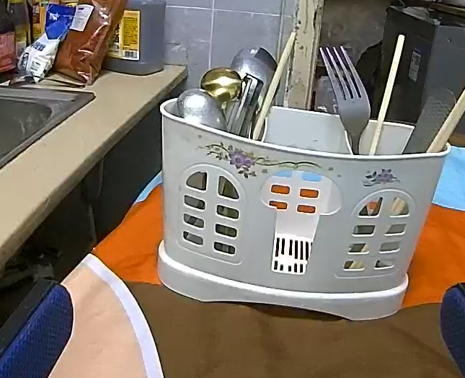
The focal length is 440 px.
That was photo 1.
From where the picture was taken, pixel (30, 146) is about 51.1 cm away.
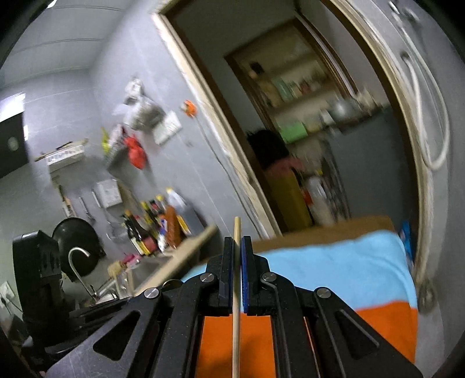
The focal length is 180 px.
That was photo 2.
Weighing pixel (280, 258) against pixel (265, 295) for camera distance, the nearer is pixel (265, 295).
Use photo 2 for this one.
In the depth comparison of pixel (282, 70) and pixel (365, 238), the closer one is pixel (365, 238).
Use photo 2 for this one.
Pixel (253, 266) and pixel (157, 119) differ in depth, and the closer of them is pixel (253, 266).
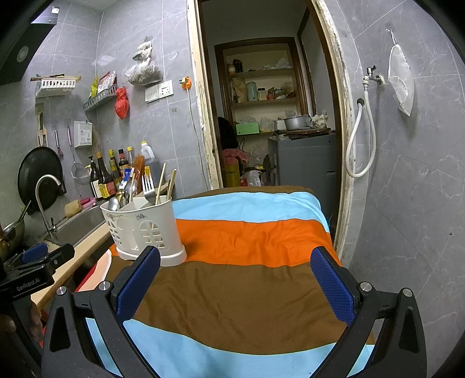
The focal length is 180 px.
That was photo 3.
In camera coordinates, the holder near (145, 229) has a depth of 29.6 cm.
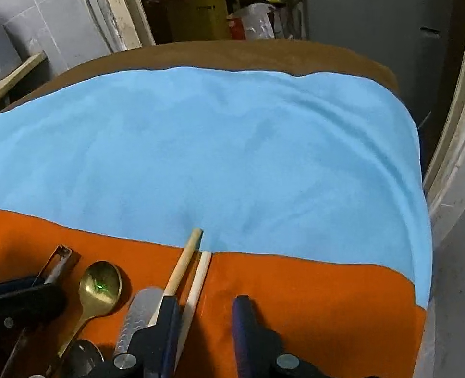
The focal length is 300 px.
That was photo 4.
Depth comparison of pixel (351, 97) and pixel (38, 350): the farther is pixel (351, 97).
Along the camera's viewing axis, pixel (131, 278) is 13.3 cm out.
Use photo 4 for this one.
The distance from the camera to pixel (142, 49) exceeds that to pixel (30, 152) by 7.6 cm.
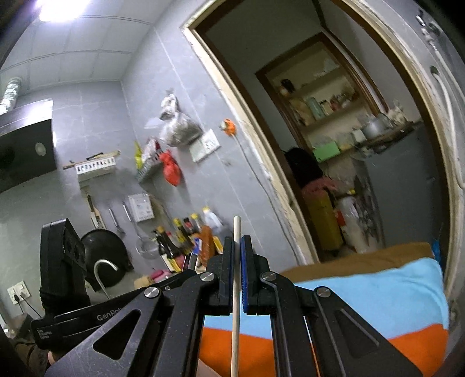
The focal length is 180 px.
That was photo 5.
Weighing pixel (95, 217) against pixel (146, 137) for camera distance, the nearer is pixel (95, 217).
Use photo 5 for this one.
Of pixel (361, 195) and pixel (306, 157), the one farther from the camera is pixel (306, 157).
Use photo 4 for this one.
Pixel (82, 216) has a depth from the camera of 15.8 cm.
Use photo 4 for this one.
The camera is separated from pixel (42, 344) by 11.3 cm.
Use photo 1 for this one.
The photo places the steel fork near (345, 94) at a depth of 29.5 cm.
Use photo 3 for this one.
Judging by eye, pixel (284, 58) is 159.4 cm from the camera.
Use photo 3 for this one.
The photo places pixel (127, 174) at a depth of 86.1 cm.
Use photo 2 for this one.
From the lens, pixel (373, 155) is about 71.6 cm away.
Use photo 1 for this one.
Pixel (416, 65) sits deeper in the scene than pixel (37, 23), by 40.9 cm.
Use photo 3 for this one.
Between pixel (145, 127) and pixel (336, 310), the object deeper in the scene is pixel (145, 127).
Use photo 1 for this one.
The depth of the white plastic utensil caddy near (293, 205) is 26.0 cm.
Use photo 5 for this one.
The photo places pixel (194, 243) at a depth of 92.2 cm.
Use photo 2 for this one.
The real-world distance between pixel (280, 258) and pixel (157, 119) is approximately 75.2 cm.
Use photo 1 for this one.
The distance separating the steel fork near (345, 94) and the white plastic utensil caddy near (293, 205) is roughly 9.3 cm.
